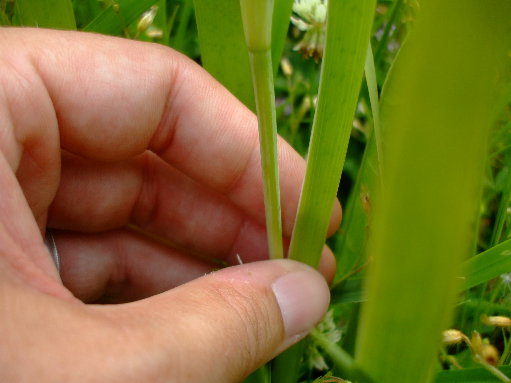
> The yellow-green stem located at (268,147) or pixel (468,161): which one is nearer the camera?
Pixel (468,161).
> Need depth of pixel (194,315) from the camera. Give it in inches.
Approx. 4.3 inches.
> Tell me the distance from the viewpoint to pixel (431,215). Give it in inches.
Approx. 2.6 inches.
> Distance of pixel (345,117) from camera < 7 inches? True or false?
True.
> Next, the distance between the yellow-green stem located at (268,147) and pixel (345,117). Give it in inches.
Approx. 0.7 inches.
